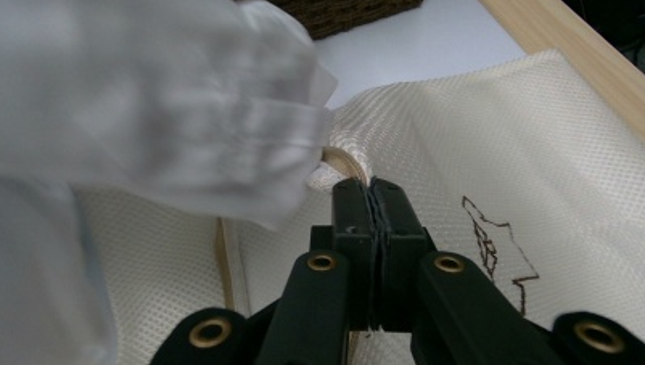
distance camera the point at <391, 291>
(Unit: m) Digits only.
0.077
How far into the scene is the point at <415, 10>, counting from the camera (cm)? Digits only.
35.5
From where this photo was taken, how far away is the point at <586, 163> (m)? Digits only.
0.242
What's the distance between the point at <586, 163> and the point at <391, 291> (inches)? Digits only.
9.5
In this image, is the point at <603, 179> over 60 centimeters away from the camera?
no
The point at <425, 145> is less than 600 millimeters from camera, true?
yes
